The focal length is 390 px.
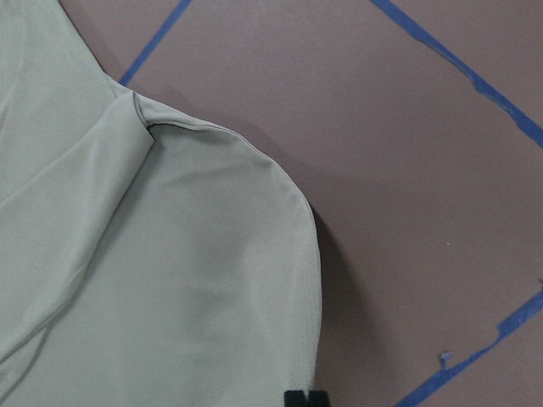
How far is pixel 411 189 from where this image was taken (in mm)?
316

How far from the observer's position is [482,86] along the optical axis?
0.30m

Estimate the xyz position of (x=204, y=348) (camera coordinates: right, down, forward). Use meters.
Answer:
(-0.062, 0.135, 0.361)

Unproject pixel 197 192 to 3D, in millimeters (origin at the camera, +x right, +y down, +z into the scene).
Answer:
(-71, -9, 372)

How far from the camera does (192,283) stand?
1.213 feet

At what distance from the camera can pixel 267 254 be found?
13.48 inches

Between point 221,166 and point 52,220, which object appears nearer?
point 221,166

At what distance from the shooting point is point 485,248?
0.977 feet

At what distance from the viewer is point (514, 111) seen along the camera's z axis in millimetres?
293

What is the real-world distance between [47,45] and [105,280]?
0.27 m

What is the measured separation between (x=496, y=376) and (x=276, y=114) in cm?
27.4

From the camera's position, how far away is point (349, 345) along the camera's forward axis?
1.073 feet

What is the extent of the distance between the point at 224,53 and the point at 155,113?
8.8 cm

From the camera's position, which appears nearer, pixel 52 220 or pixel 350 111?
pixel 350 111

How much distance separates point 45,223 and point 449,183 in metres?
0.41

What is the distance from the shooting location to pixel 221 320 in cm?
35.7

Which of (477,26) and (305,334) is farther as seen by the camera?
(477,26)

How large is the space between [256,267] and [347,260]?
0.08 metres

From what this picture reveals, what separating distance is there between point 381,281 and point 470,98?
160 mm

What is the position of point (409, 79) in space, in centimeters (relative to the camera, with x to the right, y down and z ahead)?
(11.1, -10.0, 31.8)

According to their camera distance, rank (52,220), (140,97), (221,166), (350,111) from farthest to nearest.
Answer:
(52,220)
(140,97)
(221,166)
(350,111)

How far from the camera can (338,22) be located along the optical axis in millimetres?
337

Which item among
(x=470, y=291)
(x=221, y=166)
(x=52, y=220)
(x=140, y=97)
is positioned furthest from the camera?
(x=52, y=220)
